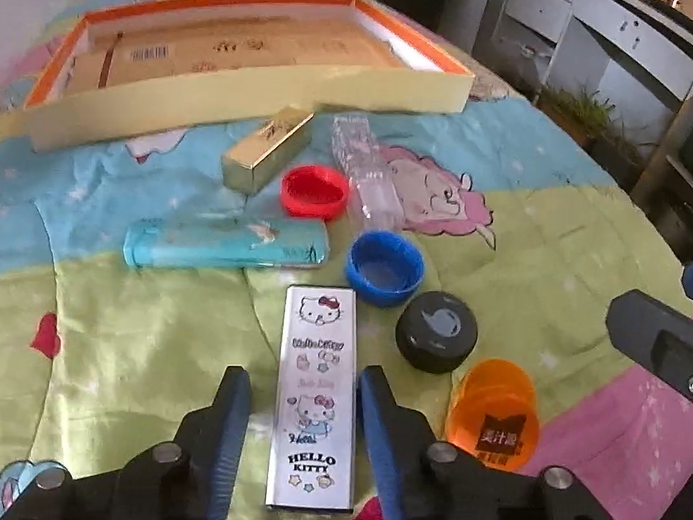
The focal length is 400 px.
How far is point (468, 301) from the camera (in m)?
0.157
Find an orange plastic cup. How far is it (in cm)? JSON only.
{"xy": [494, 413], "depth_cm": 10.5}
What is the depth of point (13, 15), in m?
0.285
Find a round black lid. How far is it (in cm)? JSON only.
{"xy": [436, 331], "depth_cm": 13.3}
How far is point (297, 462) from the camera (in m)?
0.104
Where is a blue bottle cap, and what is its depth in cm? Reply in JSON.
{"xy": [384, 268], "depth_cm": 16.1}
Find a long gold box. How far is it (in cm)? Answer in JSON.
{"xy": [269, 144], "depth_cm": 18.3}
